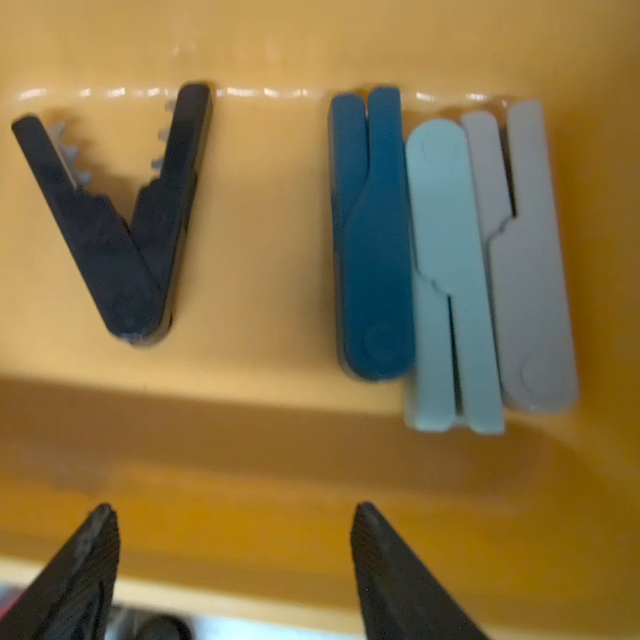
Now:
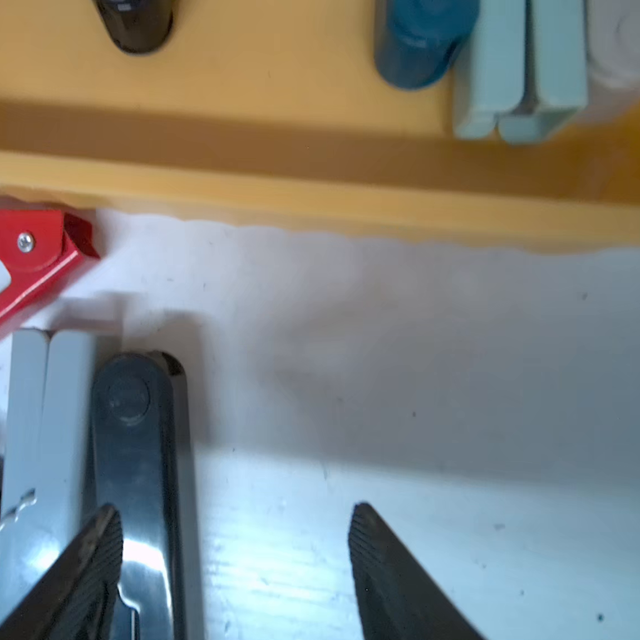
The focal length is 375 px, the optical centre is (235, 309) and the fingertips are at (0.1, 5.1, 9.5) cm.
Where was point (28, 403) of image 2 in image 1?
out of view
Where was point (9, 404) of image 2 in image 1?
out of view
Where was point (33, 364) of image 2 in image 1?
out of view
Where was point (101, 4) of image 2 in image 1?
[114, 334]
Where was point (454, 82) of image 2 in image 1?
[404, 383]
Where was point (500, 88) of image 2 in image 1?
[438, 410]
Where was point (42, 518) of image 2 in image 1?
out of view
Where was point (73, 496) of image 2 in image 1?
out of view
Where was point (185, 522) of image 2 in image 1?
out of view
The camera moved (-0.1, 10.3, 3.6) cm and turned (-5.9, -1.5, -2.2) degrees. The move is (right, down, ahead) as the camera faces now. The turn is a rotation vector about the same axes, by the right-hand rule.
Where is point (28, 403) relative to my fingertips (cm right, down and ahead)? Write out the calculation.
Same point in image 1: out of view, so can't triangulate
Depth by eye ~ 14.5 cm
Right of the camera ~ -8.0 cm
Down from the camera ~ 3.4 cm
From the fingertips = (right, down, depth) - fingertips = (-8.0, 3.4, 14.5) - (0.1, 5.1, 9.5) = (-8.1, -1.7, 5.0) cm
Would closing now pinch that exact spot? no
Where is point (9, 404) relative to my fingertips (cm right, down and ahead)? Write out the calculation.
Same point in image 1: out of view, so can't triangulate
Depth by eye ~ 14.7 cm
Right of the camera ~ -8.9 cm
Down from the camera ~ 3.5 cm
From the fingertips = (right, down, depth) - fingertips = (-8.9, 3.5, 14.7) - (0.1, 5.1, 9.5) = (-9.0, -1.6, 5.2) cm
Would closing now pinch that exact spot? no
